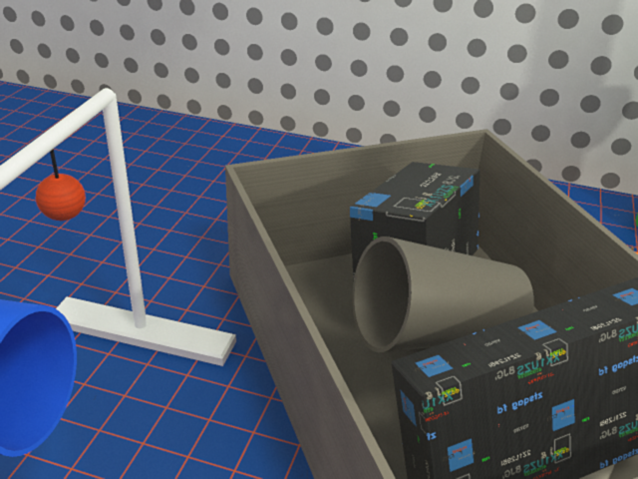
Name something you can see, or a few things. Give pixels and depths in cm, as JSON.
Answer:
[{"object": "ball", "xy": [60, 197], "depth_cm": 43.8}, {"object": "cup", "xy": [436, 294], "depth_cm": 43.2}]

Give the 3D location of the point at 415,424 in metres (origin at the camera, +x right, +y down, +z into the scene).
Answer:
(0.054, 0.103, 0.396)

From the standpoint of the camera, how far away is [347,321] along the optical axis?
0.630m

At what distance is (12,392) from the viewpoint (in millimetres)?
419

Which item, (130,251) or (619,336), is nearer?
(619,336)

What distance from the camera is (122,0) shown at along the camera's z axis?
97.4 cm

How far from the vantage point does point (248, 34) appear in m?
0.944

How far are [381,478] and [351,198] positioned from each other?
350 millimetres

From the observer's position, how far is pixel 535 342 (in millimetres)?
402

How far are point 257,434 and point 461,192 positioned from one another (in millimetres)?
246

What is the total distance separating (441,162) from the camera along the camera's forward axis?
27.07 inches

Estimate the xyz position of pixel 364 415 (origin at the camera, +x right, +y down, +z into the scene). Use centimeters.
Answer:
(3.5, 13.4, 54.3)

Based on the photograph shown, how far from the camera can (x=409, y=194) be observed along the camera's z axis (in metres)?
0.561

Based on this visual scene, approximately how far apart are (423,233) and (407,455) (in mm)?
165

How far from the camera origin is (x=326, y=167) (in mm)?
645

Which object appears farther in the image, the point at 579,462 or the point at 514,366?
the point at 579,462

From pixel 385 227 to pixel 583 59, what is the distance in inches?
17.39

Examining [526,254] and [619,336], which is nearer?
[619,336]
